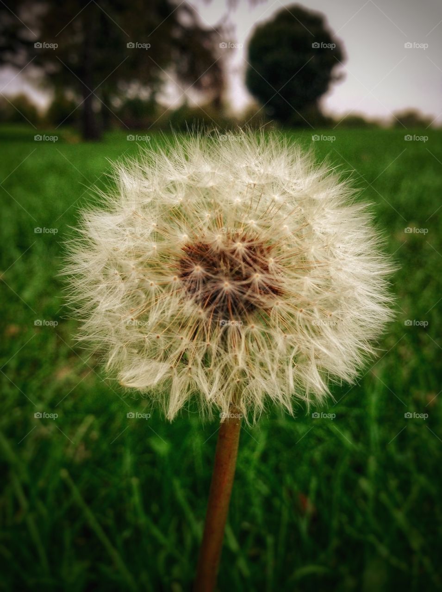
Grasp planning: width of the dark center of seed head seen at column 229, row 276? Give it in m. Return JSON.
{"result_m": 0.014}

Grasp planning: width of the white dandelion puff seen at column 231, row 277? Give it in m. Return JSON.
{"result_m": 0.046}

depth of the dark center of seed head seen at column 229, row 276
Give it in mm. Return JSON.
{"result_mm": 79}

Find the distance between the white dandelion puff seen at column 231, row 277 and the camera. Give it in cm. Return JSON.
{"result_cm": 7.9}

